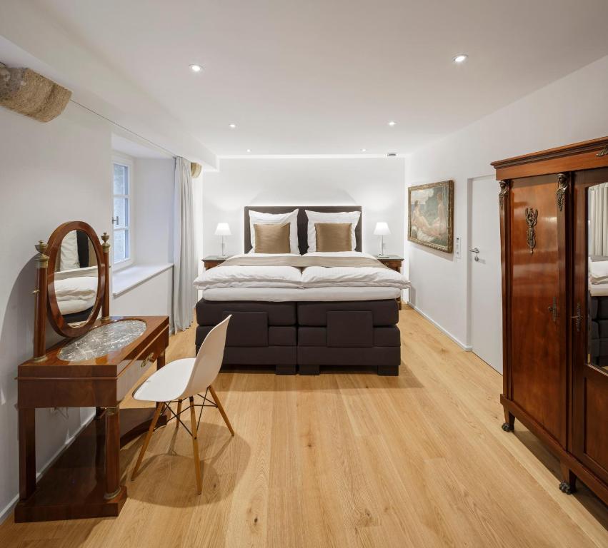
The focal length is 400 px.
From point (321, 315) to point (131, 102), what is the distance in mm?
2142

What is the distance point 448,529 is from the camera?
67.1 inches

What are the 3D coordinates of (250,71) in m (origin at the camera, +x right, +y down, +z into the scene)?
(-0.33, -1.25, 2.46)

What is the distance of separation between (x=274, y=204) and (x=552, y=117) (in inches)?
159

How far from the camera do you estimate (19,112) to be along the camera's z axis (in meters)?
1.82

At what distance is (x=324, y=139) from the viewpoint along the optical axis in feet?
15.1

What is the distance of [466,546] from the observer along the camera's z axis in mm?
1613

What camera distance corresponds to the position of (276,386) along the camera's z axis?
3.22m

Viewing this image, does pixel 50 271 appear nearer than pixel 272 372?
Yes

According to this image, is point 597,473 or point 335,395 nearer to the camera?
point 597,473

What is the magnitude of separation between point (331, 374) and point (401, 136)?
2801 millimetres

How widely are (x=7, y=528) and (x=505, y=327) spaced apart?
9.02 feet

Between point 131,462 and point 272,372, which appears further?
point 272,372

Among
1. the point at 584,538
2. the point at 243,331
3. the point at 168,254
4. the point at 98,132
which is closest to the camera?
the point at 584,538

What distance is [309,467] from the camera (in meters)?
2.15

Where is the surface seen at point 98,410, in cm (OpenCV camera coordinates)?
(-134, 89, 257)

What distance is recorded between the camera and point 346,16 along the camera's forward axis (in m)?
1.78

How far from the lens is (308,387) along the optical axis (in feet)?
10.5

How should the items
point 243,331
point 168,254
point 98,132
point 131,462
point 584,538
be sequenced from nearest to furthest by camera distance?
1. point 584,538
2. point 131,462
3. point 98,132
4. point 243,331
5. point 168,254

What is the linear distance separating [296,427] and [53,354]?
1.47 m

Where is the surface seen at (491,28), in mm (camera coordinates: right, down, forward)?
(896, -1174, 1896)

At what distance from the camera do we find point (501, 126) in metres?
3.30

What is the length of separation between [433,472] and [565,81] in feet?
8.30
